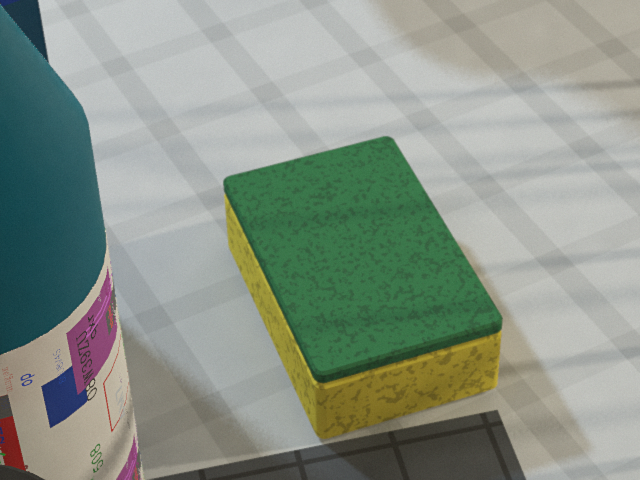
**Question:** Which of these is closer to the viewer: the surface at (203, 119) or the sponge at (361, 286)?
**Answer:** sponge at (361, 286)

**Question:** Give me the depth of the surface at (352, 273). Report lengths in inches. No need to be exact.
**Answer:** 23

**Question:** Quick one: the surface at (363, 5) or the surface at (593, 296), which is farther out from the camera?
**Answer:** surface at (363, 5)

